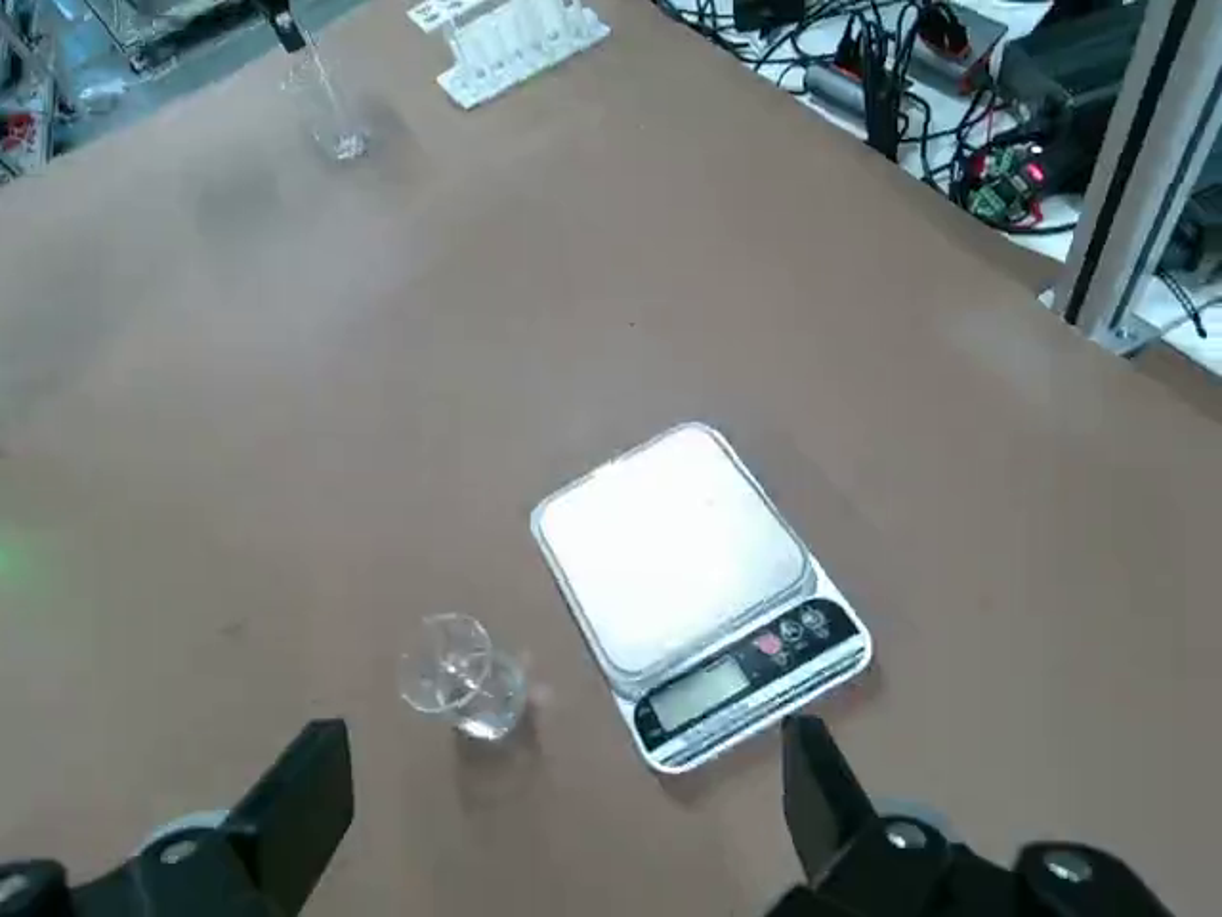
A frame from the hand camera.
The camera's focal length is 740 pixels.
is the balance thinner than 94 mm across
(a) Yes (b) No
b
